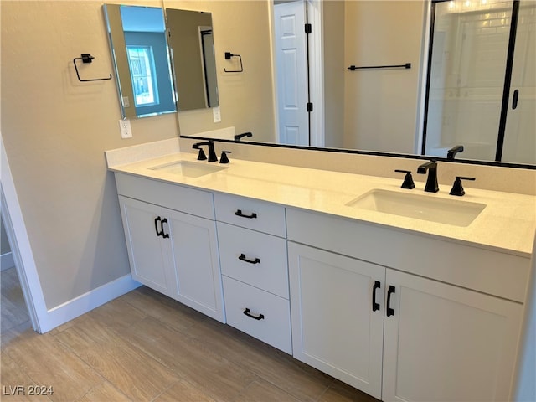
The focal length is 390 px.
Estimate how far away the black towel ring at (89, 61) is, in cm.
220.1
